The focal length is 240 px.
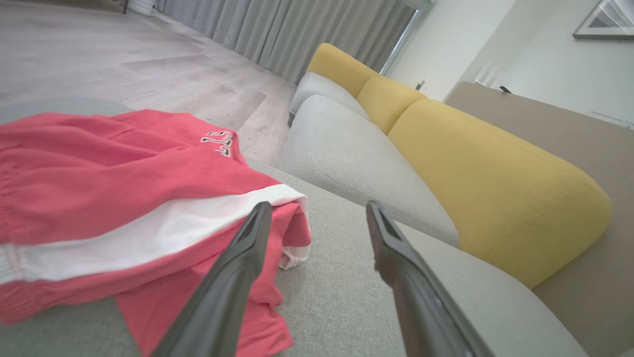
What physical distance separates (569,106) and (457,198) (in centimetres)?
96.8

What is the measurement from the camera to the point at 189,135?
201 millimetres

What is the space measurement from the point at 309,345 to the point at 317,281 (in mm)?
63

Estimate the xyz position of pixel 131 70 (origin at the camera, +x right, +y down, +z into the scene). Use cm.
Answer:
(-100.8, -65.3, 127.1)

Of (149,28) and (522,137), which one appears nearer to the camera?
(522,137)

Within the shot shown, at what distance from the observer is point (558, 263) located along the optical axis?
2.389ft

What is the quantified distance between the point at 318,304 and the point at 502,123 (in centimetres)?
147.3

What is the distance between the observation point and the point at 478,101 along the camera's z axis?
145.7 centimetres

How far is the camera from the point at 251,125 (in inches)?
58.05

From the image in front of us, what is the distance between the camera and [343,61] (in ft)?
8.325

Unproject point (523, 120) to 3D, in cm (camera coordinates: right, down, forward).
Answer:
(100.0, -33.8, 113.0)

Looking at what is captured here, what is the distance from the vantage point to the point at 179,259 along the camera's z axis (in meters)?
0.131

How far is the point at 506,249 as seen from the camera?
706 millimetres

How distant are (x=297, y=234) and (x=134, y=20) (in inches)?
113.91

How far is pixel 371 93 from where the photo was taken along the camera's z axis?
2.260 metres

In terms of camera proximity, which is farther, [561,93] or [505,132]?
[561,93]

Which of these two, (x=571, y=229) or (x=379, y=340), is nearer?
(x=379, y=340)

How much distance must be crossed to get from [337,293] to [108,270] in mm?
192

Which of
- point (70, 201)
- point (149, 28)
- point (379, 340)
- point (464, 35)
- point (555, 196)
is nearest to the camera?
point (70, 201)

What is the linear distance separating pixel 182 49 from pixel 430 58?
87.46 inches

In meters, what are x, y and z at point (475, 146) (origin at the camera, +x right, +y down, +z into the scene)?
(0.616, -0.171, 0.925)

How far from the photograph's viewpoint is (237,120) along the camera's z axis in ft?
4.735

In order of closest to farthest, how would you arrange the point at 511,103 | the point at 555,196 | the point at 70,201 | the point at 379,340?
the point at 70,201 < the point at 379,340 < the point at 555,196 < the point at 511,103
